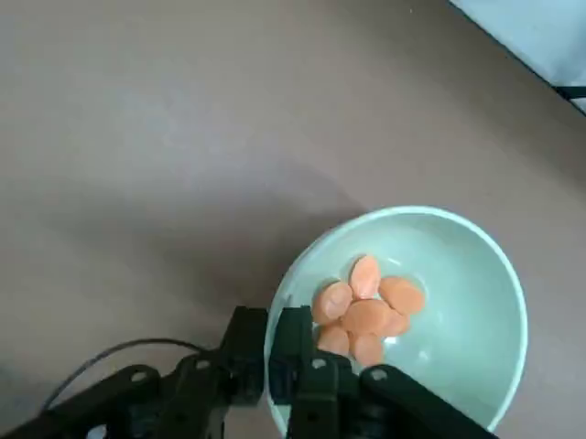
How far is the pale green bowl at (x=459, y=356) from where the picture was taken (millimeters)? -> 174 mm.
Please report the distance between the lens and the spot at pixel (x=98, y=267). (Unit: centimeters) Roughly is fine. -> 19 cm.
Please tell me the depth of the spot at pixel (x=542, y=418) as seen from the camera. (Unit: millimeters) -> 235 mm.
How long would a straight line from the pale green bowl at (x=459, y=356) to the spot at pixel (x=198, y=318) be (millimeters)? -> 137 mm.
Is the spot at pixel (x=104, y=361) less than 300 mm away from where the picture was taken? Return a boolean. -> True
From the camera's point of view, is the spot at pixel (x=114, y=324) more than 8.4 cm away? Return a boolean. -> True
